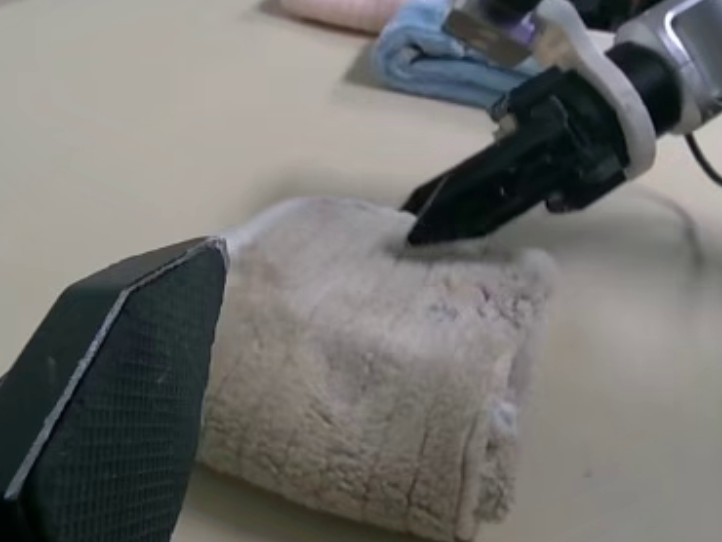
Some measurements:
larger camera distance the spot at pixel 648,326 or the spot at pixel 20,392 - the spot at pixel 648,326
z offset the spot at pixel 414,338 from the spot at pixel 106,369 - 17.6 centimetres
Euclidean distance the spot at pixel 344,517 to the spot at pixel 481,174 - 14.6 centimetres
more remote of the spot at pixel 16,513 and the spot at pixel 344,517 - the spot at pixel 344,517
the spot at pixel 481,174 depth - 30.7 centimetres
